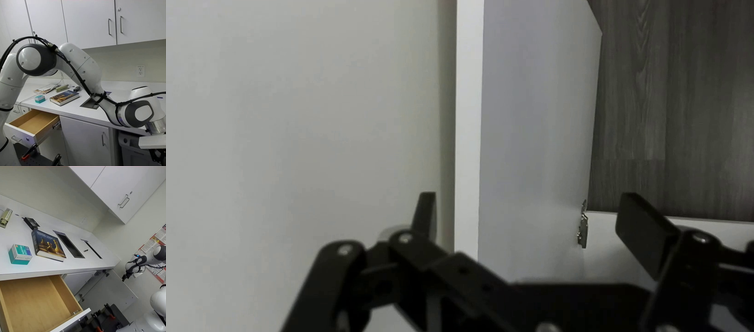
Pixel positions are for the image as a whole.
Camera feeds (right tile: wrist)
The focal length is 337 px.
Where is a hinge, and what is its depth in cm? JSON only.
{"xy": [583, 225], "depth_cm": 85.7}
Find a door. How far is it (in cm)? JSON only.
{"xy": [467, 139], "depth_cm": 22.4}
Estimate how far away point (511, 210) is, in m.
0.306
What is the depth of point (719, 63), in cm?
85.0
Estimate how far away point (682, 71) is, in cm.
89.0
